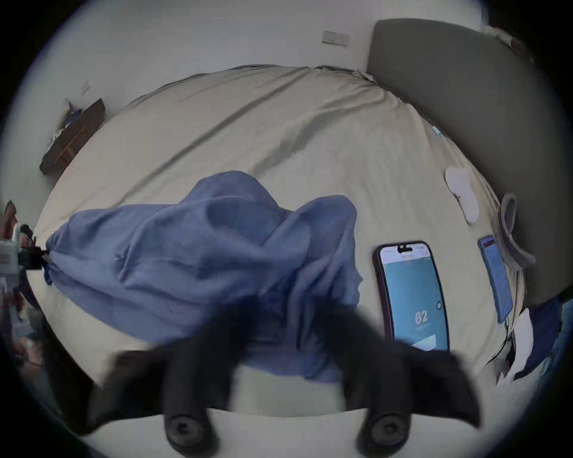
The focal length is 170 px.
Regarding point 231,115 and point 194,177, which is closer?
point 194,177

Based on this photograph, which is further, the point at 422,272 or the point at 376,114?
the point at 376,114

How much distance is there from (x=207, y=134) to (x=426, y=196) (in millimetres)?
399

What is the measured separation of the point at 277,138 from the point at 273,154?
4.4 cm

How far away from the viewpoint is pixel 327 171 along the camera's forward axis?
219 mm

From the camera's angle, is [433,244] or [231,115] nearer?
[433,244]

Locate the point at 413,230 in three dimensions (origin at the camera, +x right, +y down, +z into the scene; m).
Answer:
(0.161, 0.001, 0.177)

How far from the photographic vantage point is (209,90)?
0.465 metres

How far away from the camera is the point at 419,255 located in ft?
0.497

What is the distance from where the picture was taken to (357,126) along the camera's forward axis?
29.6cm

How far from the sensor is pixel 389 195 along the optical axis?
203 millimetres

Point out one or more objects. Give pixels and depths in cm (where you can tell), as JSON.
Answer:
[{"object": "lit phone", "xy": [412, 298], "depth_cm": 13.0}, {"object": "shirt", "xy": [185, 247]}, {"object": "grey headboard", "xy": [464, 108]}]

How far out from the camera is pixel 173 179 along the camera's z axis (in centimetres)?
21.2

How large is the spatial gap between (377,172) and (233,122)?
286mm

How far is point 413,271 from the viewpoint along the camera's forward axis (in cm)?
14.3

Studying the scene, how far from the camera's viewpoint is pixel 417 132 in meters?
0.325

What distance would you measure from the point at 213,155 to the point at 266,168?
0.314 feet

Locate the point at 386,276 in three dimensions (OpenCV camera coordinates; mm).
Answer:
(98, 46, 145)
